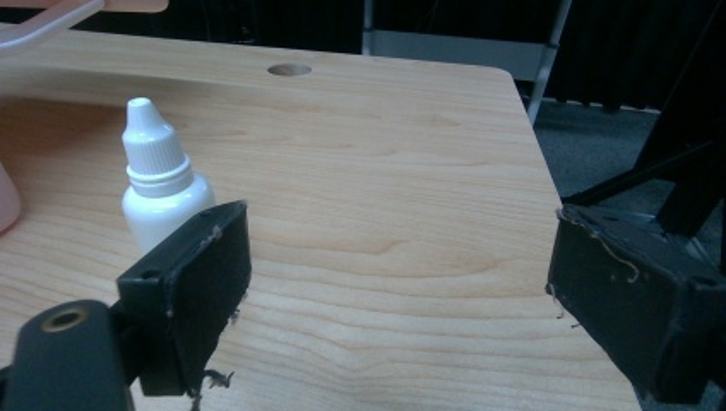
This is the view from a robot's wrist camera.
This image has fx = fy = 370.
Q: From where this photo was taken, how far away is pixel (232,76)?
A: It's about 40.0 centimetres away.
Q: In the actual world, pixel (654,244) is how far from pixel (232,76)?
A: approx 40.9 centimetres
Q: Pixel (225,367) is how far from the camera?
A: Roughly 13.4 centimetres.
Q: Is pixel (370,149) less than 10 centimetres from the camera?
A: no
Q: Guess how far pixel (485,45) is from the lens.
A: It's about 147.4 centimetres away.
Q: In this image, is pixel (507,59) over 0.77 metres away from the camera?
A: yes
